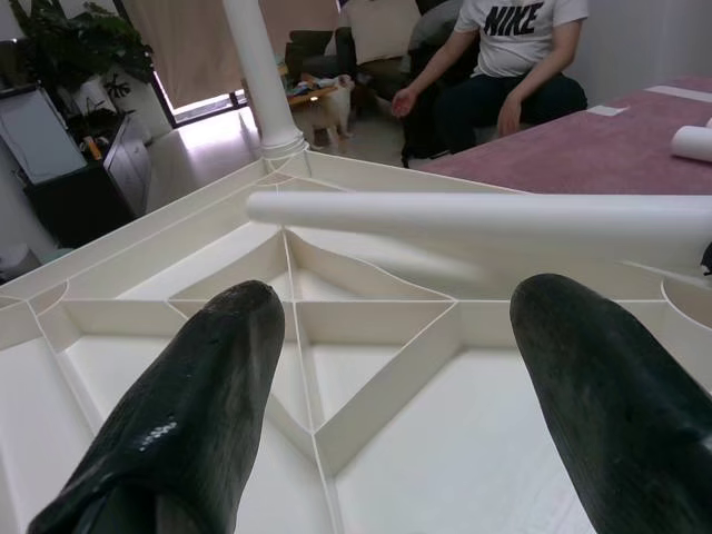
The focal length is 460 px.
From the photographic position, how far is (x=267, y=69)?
0.442 metres

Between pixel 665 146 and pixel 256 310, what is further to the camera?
pixel 665 146

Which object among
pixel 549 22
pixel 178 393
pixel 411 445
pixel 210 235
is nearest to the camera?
pixel 178 393

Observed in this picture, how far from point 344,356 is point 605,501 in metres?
0.182

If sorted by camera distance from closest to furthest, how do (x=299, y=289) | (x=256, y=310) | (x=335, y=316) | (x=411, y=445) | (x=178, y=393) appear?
(x=178, y=393)
(x=256, y=310)
(x=411, y=445)
(x=335, y=316)
(x=299, y=289)

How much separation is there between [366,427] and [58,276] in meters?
0.273

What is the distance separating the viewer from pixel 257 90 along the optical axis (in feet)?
1.444

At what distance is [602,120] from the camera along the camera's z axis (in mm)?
511

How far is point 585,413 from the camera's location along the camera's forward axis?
0.239 feet

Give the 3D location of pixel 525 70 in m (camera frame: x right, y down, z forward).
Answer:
(0.471, -0.565, 1.294)

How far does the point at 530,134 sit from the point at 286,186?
27.8cm

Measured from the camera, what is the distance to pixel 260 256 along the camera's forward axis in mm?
320

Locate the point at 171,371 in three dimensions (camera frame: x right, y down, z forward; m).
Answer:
(-0.027, 0.015, 0.064)

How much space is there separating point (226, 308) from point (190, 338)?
11 mm

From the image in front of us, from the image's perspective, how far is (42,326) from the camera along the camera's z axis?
293 mm

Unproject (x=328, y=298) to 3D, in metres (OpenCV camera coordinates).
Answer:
(-0.021, 0.020, 0.296)

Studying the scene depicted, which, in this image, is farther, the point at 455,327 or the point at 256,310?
the point at 455,327

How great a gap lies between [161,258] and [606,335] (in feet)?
1.228

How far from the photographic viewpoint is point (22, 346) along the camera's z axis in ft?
1.023

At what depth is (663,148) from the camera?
431mm

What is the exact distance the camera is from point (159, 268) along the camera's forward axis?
15.05 inches

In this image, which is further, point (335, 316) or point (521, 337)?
point (335, 316)

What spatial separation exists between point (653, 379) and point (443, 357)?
0.166 metres
